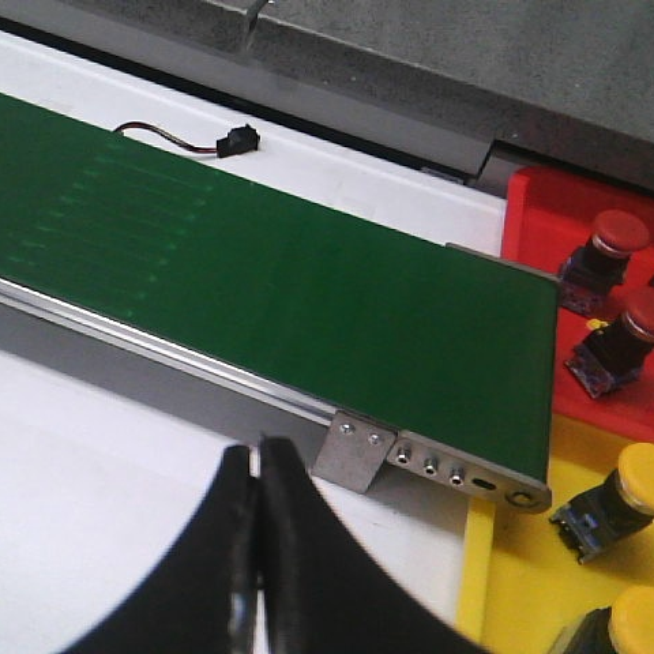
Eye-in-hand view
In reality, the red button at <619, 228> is 36 millimeters wide.
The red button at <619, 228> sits 460 millimeters from the camera.
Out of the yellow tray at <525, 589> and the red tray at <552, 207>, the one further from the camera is the red tray.
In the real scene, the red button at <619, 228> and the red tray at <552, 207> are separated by 122 millimeters, point to point.
